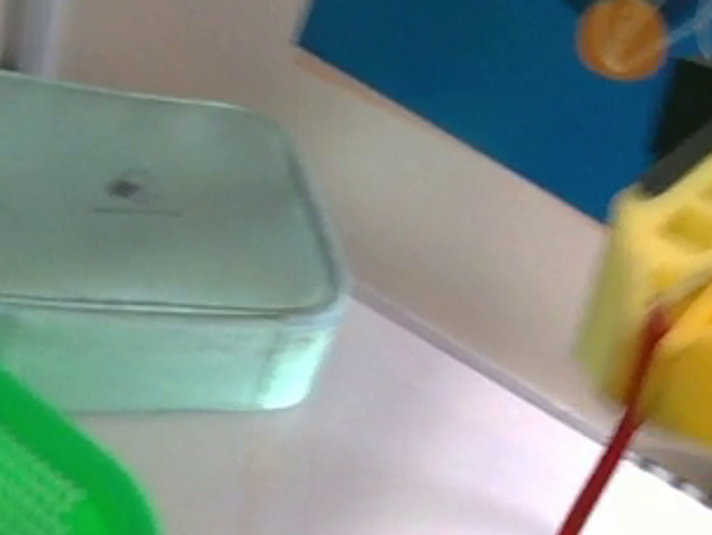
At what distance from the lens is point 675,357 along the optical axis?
0.420 ft

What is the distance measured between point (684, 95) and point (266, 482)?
0.438 meters

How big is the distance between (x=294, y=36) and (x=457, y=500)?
1.264 feet

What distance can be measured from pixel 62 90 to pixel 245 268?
197mm

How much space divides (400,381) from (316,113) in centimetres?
23.8

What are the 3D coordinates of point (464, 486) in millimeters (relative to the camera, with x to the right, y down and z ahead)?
(75, 151, 630)

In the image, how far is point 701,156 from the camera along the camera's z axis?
16.4 cm

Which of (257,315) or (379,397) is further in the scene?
(379,397)

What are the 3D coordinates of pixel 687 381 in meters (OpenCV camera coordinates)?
(0.048, 0.016, 0.129)

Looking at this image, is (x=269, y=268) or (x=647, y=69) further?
(x=647, y=69)

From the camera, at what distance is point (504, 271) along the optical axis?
0.765 metres

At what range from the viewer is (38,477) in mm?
445

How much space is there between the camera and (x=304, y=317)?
57.2cm

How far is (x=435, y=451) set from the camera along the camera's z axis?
645 mm

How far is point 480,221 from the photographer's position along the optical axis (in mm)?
753

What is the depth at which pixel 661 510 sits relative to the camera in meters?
0.676

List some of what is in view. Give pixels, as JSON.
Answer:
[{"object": "red cable", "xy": [595, 484]}]

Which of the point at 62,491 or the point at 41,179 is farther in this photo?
the point at 41,179
